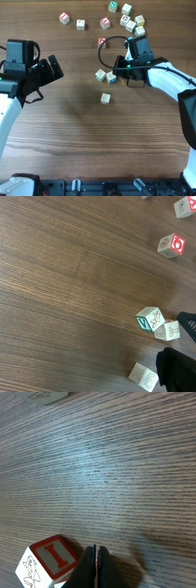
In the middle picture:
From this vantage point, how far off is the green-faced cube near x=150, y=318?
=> Roughly 11.6 in.
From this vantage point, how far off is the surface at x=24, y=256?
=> Roughly 9.7 in.
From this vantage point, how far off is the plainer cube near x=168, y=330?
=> Roughly 12.2 in.
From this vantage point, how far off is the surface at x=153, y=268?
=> Roughly 13.4 in.
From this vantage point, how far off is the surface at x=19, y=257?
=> Roughly 9.6 in.
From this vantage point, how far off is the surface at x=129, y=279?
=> Roughly 12.5 in.
